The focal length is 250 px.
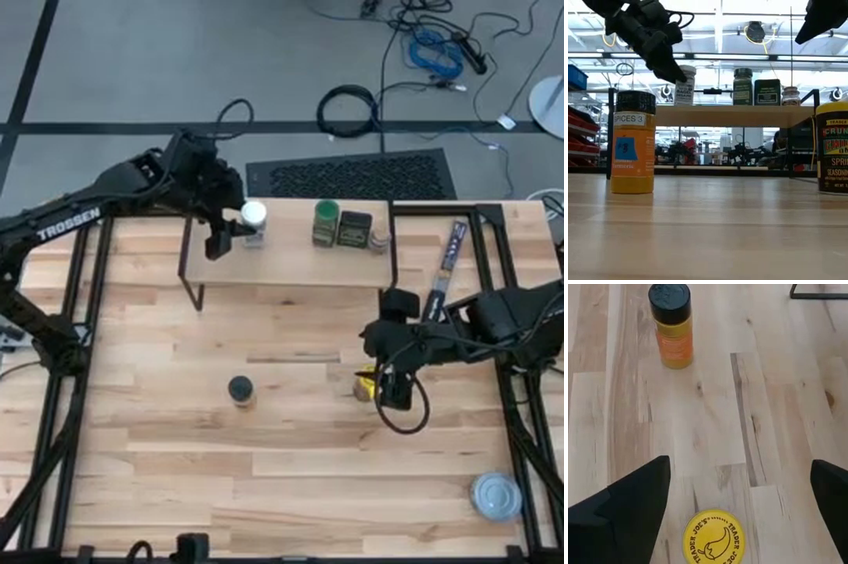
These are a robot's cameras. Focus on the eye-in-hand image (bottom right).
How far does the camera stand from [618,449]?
32.3cm

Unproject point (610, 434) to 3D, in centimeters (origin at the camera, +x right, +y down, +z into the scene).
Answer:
(-12.5, 1.4, 32.9)

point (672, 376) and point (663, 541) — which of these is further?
point (672, 376)

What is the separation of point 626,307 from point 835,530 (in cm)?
42.0

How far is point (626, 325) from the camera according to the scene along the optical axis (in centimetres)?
38.8

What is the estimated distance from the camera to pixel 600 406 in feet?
1.120

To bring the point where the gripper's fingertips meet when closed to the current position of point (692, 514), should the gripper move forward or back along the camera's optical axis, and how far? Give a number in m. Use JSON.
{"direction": "forward", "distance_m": 0.191}

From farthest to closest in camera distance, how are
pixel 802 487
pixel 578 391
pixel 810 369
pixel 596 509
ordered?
pixel 810 369 → pixel 578 391 → pixel 802 487 → pixel 596 509

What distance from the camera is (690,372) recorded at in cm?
36.5

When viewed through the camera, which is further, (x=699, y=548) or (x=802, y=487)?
(x=802, y=487)

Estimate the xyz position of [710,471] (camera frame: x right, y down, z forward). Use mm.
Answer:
(4, 59, 318)

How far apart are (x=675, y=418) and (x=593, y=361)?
0.147m

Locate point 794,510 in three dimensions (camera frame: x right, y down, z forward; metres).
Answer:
(0.107, 0.107, 0.305)

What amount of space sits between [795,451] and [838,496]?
0.845ft

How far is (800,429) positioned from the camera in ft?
1.121

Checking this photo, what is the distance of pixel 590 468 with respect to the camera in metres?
0.314

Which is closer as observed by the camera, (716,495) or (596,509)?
(596,509)

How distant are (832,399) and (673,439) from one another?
9.24 inches

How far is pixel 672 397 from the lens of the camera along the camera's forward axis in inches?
13.80

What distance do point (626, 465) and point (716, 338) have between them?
0.225 metres

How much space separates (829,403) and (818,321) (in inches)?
5.91

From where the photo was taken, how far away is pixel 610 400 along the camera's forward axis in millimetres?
345

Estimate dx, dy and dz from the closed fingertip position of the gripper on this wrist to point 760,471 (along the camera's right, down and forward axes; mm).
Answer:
(53, 41, 212)

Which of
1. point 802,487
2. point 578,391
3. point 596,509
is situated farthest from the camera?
point 578,391

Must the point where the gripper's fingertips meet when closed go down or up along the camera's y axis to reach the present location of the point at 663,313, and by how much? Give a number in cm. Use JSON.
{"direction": "up", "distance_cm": 13.5}

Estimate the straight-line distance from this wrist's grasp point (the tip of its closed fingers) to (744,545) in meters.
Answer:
0.111

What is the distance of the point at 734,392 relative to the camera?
357mm
